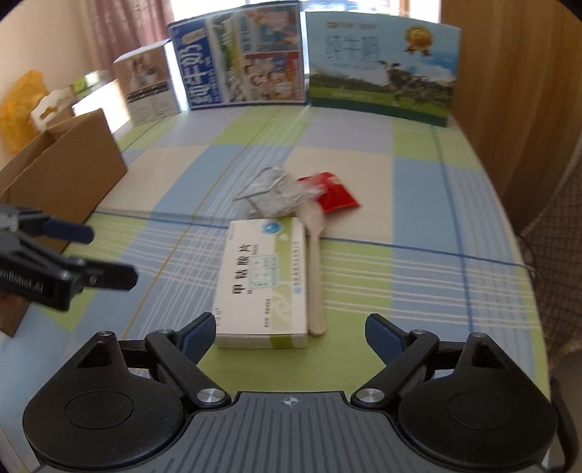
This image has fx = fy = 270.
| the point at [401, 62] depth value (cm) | 35 |
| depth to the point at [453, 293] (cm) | 21 |
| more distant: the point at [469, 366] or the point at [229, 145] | point at [229, 145] |
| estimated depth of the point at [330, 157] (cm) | 36 |
